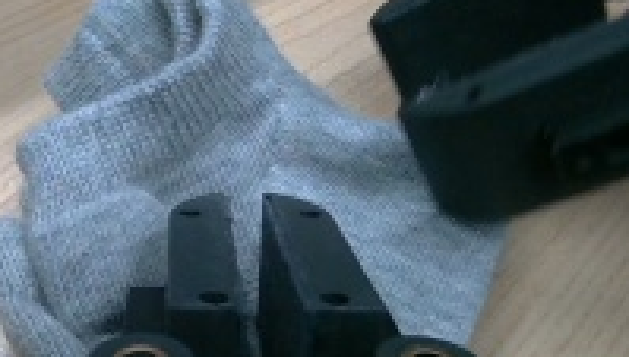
The estimated depth of pixel x=197, y=131 from the camera is 4.4 inches.
The estimated depth of pixel x=241, y=102 from the camera is 4.6 inches.
The 3D distance between pixel x=241, y=102 and pixel x=150, y=260 comes to 1.4 inches.
